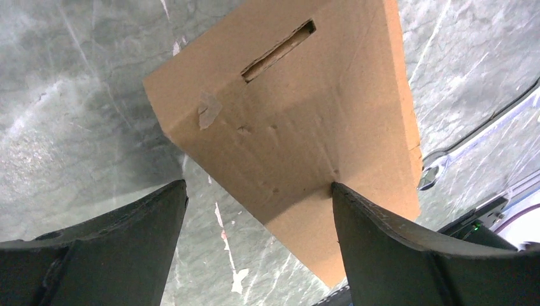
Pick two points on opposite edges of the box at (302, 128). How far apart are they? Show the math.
Actual size ≈ 9.5 cm
Endpoints: (228, 191), (402, 46)
Apparent size = √((402 − 228)² + (191 − 46)²) = 226 px
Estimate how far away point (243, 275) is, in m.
0.23
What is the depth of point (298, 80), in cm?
10.0
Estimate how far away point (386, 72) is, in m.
0.12
